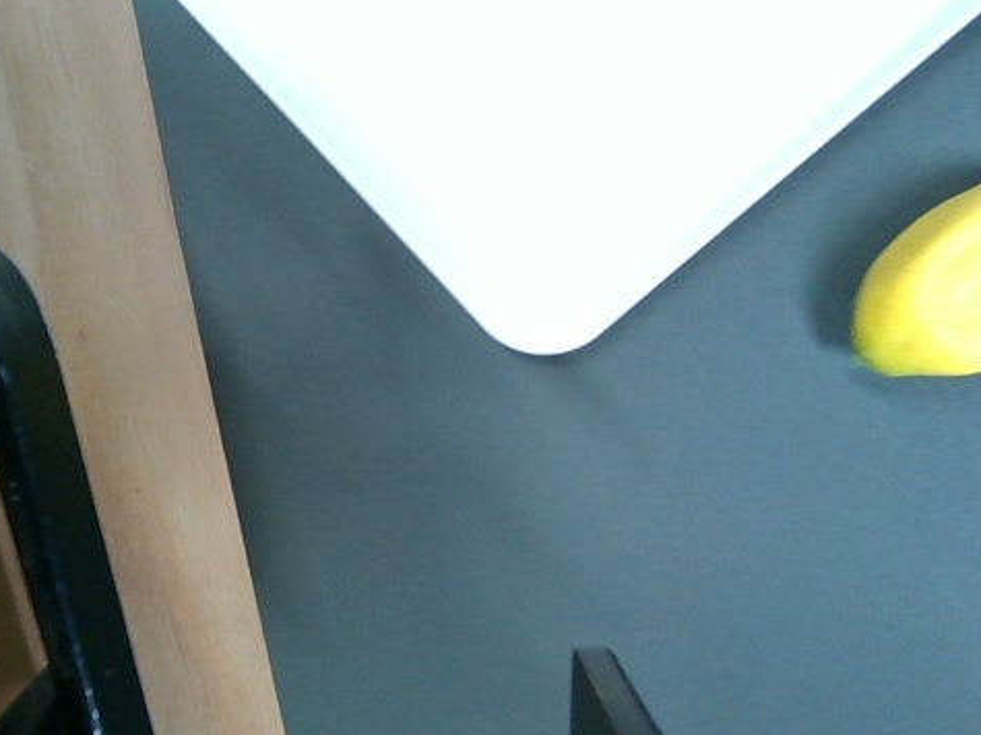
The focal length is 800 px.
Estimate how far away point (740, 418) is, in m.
0.34
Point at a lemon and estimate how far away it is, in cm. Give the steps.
Pixel: (946, 277)
Edge pixels: (940, 205), (940, 374)
Size in the image = 374 − 205 = 169 px
Physical size ≈ 6.0 cm
Distance = focal length × physical size / size in the image = 800 × 6.0 / 169 = 28.4 cm
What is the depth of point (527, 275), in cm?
35.1
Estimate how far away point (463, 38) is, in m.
0.33
